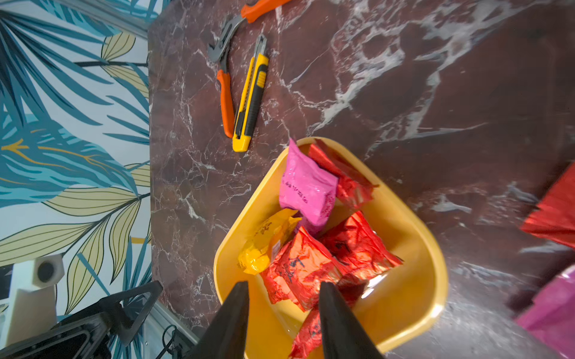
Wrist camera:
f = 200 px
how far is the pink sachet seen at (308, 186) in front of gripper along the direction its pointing roughly 8.8 cm
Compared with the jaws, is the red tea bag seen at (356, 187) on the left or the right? right
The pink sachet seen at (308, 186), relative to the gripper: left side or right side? right
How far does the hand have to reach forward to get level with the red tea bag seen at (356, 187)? roughly 6.2 cm
